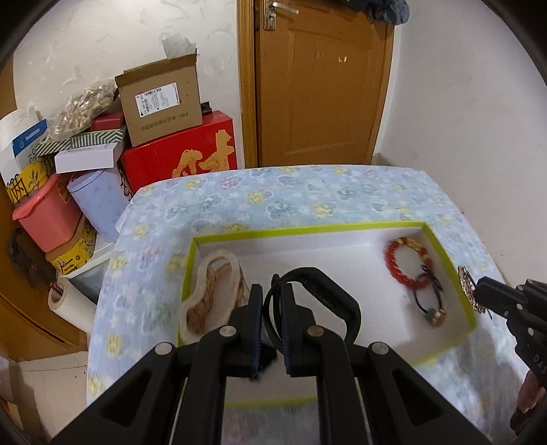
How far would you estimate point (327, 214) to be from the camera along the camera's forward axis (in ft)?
0.882

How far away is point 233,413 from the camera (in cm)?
11.9

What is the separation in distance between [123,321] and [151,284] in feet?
0.178

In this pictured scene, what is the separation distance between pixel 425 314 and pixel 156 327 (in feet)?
0.885

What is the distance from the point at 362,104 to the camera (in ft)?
3.080

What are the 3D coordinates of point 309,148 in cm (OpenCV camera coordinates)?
(20.2, -44.9, 101.0)

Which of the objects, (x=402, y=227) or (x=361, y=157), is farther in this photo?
(x=361, y=157)

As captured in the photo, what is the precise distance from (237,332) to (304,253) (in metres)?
0.155

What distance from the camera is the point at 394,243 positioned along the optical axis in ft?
0.735

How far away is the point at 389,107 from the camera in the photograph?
3.364ft

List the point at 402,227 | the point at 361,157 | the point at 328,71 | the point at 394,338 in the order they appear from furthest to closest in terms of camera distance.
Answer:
the point at 361,157 → the point at 328,71 → the point at 402,227 → the point at 394,338

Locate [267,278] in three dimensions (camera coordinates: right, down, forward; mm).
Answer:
(-3, 43, 204)

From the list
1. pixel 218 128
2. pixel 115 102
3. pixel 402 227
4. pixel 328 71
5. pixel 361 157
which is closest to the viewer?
pixel 402 227

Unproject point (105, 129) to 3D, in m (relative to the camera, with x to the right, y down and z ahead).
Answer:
(-0.461, -0.296, 0.396)

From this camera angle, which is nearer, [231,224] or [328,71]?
[231,224]

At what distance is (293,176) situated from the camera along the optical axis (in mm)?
328

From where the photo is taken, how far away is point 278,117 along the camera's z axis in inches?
32.02

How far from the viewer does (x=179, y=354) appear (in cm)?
6.7

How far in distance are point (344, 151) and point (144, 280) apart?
124.2 centimetres

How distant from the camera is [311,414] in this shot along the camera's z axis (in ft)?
0.389

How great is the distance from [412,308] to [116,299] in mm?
321

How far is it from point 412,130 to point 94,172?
5.074 feet

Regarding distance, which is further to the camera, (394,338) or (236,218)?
(236,218)
